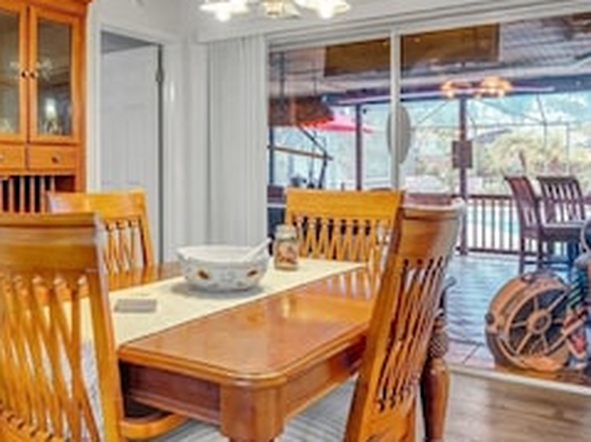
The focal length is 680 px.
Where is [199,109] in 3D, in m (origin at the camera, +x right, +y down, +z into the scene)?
(-0.69, -0.77, 4.56)

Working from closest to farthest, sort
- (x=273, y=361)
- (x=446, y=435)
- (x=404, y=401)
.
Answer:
(x=273, y=361) → (x=404, y=401) → (x=446, y=435)

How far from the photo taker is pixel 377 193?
115 inches

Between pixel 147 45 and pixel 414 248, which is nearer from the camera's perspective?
pixel 414 248

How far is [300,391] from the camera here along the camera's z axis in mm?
1497

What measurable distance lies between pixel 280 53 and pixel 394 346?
121 inches

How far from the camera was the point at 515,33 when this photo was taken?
3746mm

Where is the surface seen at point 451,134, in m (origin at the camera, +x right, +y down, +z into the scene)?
(0.83, -0.50, 3.95)

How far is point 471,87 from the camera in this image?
3877 mm

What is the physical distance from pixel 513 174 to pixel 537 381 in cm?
108

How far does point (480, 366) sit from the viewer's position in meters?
3.98

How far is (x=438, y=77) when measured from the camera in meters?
3.96

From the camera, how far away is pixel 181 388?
1435 mm

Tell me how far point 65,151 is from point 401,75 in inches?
79.2

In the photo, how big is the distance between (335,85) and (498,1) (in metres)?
1.07

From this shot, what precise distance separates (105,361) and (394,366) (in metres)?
0.78

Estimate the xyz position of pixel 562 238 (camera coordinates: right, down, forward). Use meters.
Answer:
(1.33, 0.07, 3.78)

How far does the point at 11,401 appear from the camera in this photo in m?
1.53

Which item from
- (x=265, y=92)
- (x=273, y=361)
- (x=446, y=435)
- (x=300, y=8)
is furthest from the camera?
(x=265, y=92)

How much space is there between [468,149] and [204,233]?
1827 millimetres

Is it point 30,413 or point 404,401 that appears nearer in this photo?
point 30,413

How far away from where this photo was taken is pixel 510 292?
156 inches

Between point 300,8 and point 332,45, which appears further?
point 332,45
